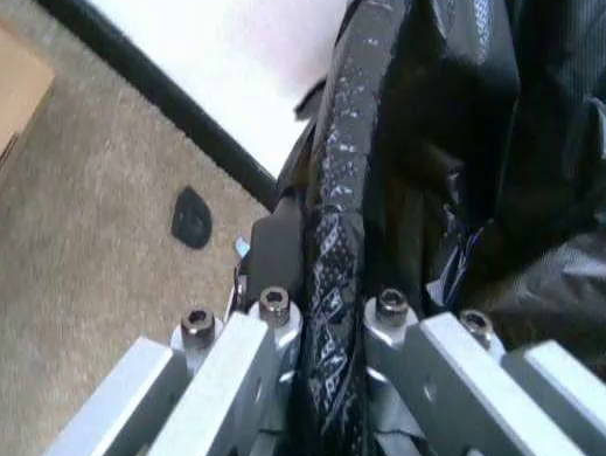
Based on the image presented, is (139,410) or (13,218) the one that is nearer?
(139,410)

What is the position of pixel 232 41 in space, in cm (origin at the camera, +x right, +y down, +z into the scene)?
(-7.8, -15.7, 41.4)

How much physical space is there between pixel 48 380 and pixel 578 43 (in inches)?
18.15

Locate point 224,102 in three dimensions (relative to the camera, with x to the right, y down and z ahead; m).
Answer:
(-0.101, -0.122, 0.481)

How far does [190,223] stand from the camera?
0.514 metres

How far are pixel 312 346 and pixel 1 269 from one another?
1.306 ft

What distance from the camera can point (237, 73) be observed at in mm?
443

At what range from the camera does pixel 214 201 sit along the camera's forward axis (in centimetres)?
54.9

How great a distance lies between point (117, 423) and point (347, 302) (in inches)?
2.14

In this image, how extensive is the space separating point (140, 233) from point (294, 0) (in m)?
0.279

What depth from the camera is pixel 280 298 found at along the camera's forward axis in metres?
0.094

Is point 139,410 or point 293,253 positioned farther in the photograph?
point 293,253

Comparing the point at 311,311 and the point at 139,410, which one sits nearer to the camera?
the point at 139,410

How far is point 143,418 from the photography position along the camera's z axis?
7.0 cm

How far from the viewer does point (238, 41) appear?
412 millimetres

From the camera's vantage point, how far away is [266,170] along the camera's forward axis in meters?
0.561

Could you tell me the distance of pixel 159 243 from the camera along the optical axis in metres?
0.478
